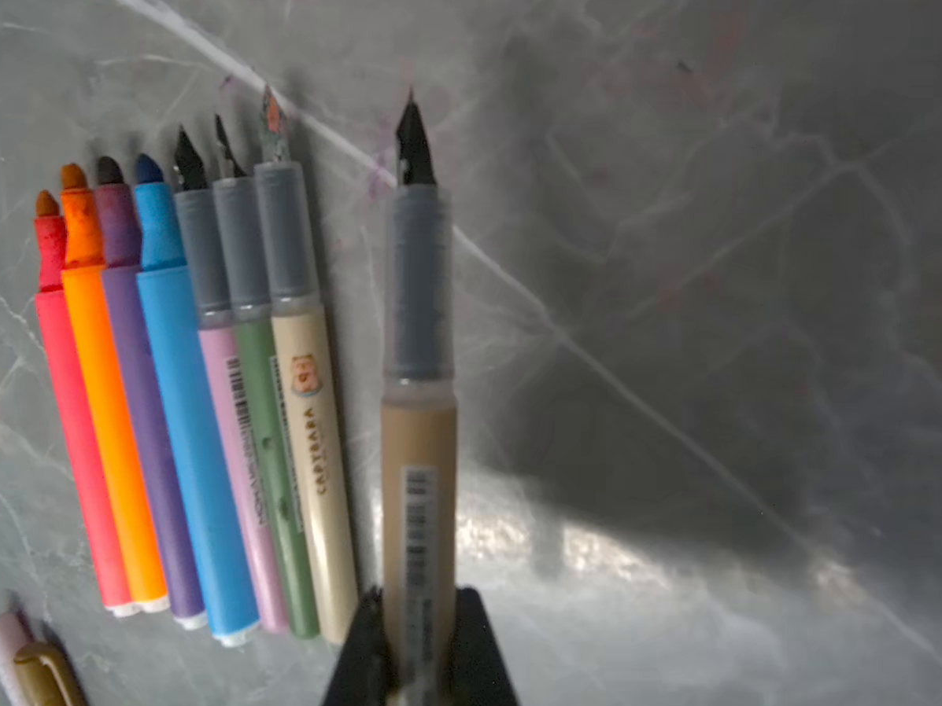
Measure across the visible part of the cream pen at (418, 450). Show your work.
Actual size ~ 1.0 cm
Edges: (382, 450), (456, 450)
Size in the image = 456 - 382 = 74 px
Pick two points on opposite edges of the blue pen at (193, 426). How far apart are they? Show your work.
Actual size ~ 12.3 cm
Edges: (138, 158), (238, 644)
Size in the image = sqrt((238 - 138)**2 + (644 - 158)**2) = 496 px
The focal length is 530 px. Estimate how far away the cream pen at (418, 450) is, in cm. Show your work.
Distance from the camera = focal length * actual size / size in the image = 530 * 1.0 / 74 = 7.2 cm
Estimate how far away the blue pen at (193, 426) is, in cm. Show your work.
Distance from the camera = focal length * actual size / size in the image = 530 * 12.3 / 496 = 13.1 cm
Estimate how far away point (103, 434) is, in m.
0.150
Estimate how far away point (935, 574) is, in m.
0.084
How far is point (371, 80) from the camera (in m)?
0.109
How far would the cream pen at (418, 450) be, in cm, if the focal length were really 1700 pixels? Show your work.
Distance from the camera = focal length * actual size / size in the image = 1700 * 1.0 / 74 = 23.0 cm
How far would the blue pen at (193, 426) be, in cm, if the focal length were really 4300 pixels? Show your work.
Distance from the camera = focal length * actual size / size in the image = 4300 * 12.3 / 496 = 106.6 cm
